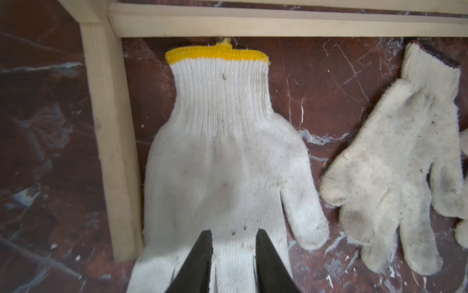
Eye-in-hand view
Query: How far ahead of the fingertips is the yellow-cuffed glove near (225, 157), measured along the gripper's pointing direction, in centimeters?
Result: 4.1 cm
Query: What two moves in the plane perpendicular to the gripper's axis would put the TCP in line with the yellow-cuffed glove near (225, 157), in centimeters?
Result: Left: 0.5 cm, up: 2.7 cm
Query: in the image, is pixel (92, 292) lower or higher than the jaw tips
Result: Lower
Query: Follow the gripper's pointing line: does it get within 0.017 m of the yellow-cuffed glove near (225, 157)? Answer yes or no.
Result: No
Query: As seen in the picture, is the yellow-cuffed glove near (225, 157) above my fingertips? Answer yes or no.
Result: Yes
